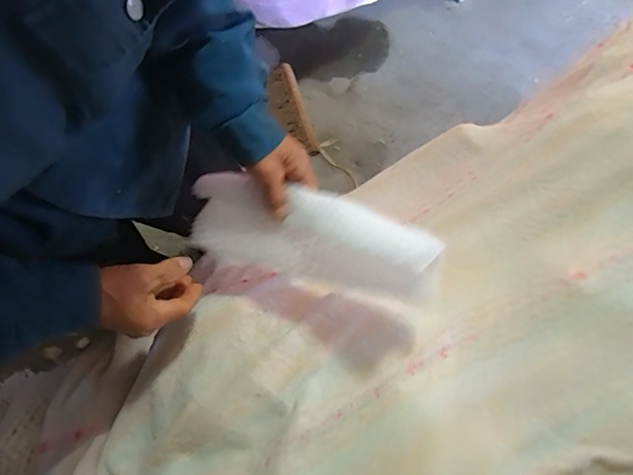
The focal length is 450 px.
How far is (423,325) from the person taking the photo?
21.10 inches

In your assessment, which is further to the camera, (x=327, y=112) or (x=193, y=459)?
(x=327, y=112)

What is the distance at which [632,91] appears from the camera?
0.60 meters

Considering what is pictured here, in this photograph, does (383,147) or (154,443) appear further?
(383,147)

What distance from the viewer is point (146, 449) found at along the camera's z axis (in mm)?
526

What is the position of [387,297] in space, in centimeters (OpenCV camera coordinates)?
(8.7, 7.4, 55.8)

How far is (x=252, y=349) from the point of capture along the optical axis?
523mm

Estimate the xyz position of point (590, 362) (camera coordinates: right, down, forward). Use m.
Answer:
(0.289, 0.132, 0.477)

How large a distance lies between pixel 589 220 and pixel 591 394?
0.21 m

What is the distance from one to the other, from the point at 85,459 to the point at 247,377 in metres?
0.23

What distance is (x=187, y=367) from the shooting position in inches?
20.67

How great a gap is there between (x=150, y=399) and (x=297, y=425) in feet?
0.63

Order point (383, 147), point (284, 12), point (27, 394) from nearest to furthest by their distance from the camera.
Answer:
point (27, 394), point (284, 12), point (383, 147)

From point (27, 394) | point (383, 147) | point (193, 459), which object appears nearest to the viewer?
point (193, 459)

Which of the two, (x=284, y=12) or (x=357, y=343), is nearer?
(x=357, y=343)

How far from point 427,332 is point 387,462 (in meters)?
0.16

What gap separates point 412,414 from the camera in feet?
1.51

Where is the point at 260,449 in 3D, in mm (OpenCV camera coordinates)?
(-61, 228, 481)

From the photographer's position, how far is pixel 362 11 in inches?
64.13

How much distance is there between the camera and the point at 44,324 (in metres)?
0.40

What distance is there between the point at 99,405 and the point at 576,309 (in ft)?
1.90

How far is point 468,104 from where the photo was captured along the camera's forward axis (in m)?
1.47

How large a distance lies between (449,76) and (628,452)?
4.337 ft
